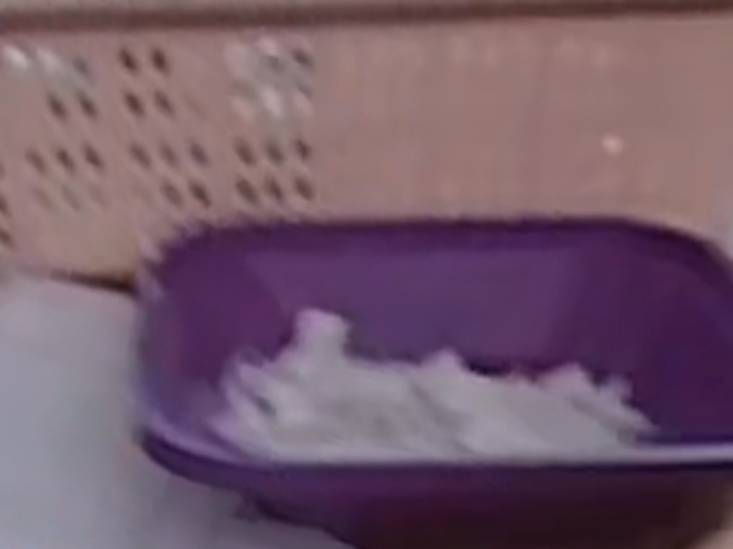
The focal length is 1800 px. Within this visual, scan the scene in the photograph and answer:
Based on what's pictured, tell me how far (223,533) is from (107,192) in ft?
0.450

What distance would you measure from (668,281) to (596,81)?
0.065 meters

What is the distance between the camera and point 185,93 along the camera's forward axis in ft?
1.732

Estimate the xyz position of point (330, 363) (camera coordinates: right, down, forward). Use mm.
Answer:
(-11, 26, 525)

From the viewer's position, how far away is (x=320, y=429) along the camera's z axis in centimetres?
50.5

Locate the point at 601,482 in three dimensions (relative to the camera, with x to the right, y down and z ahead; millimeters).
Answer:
(55, 49, 426)

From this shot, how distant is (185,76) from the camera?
0.523 m

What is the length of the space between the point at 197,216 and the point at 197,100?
0.152 ft

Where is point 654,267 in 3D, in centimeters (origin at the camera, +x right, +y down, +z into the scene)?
(8.6, -0.2, 54.7)

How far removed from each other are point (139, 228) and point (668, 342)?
16.8 centimetres

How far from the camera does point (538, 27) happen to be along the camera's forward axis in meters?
0.505

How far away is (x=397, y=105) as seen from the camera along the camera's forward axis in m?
0.522

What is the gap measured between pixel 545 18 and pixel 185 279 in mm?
131

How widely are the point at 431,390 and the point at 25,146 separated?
5.84 inches

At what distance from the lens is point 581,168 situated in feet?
1.833

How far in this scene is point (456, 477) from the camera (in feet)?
1.381

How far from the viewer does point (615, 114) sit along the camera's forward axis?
54.6 cm

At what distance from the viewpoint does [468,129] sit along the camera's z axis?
53.1 centimetres

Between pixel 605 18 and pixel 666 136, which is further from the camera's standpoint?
pixel 666 136
